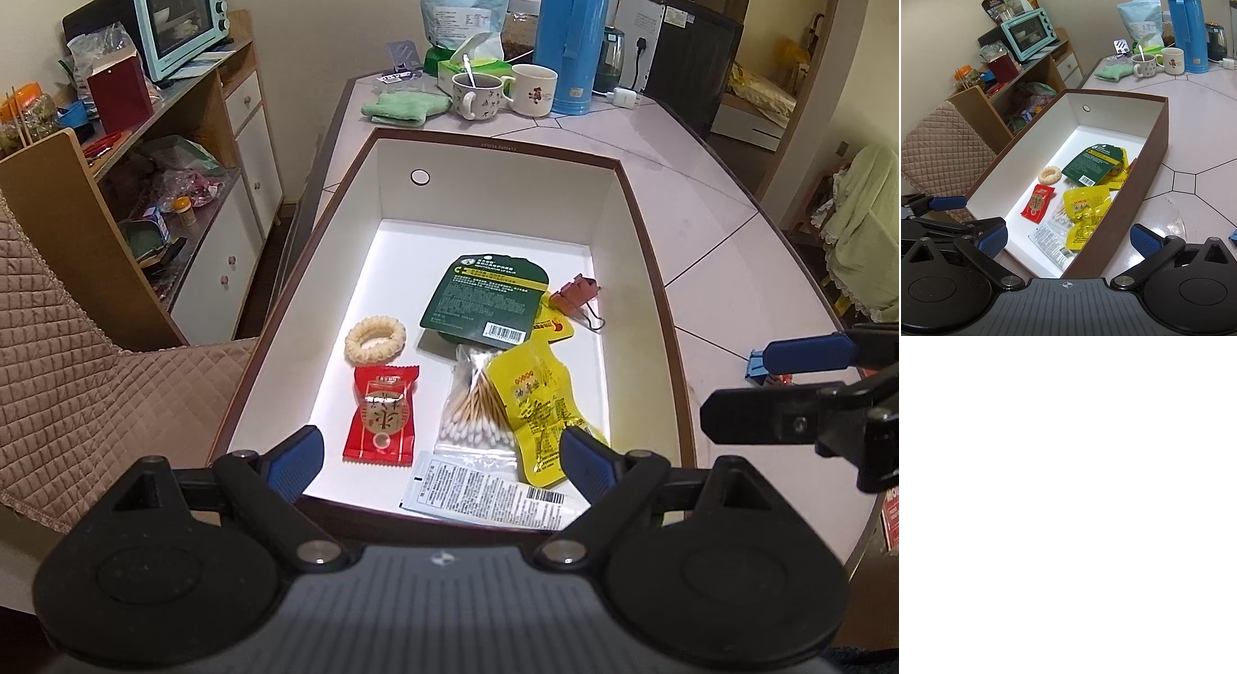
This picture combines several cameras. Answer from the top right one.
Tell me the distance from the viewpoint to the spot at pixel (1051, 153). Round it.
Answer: roughly 45 cm
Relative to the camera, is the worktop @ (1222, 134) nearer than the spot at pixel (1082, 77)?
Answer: yes
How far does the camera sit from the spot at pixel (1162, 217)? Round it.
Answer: roughly 28 cm
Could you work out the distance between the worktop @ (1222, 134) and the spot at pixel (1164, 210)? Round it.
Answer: roughly 24 cm
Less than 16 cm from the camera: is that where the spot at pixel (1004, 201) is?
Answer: no
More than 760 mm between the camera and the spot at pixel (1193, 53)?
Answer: no
